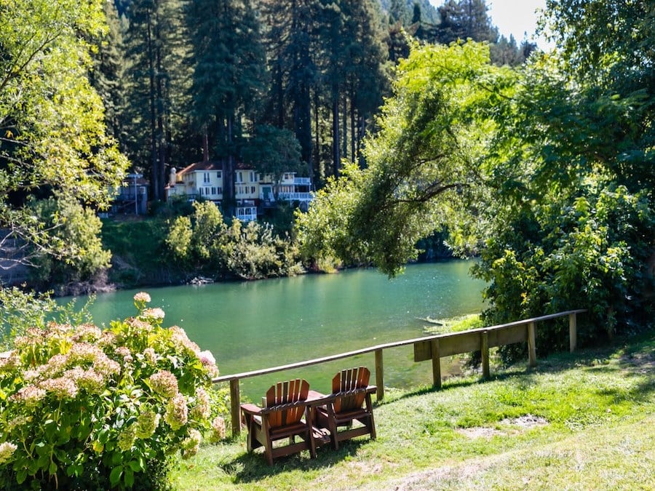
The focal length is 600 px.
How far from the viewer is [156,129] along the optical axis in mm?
57562

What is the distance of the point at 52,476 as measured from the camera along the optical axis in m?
5.50

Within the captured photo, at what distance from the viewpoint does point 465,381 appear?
415 inches

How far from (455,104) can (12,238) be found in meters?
34.9

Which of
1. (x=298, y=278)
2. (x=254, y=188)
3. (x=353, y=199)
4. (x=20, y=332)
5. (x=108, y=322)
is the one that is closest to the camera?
(x=20, y=332)

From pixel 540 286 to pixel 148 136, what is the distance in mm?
51765

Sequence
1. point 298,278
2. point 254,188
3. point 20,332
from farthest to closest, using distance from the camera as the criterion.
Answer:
1. point 254,188
2. point 298,278
3. point 20,332

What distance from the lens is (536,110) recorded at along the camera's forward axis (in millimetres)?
10273

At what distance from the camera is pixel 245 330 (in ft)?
90.7

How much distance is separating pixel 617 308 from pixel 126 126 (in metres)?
51.7

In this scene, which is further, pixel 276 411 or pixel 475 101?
pixel 475 101

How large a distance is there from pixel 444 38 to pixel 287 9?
22.8 m

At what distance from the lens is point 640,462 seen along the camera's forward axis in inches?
215

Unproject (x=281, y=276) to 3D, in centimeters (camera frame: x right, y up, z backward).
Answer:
(-383, -259, -4988)

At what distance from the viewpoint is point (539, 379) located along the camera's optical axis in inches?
389

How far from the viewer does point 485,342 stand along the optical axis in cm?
1033

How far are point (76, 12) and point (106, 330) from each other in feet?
23.8

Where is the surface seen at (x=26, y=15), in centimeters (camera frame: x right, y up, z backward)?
(-527, 403, -1054)

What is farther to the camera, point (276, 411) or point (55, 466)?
point (276, 411)

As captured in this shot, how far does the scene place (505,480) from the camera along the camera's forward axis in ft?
18.1

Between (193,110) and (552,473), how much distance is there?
51.9 metres

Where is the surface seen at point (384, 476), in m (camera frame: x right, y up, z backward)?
(0.63, -2.55, -6.62)

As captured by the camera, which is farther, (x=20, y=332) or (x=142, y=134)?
(x=142, y=134)
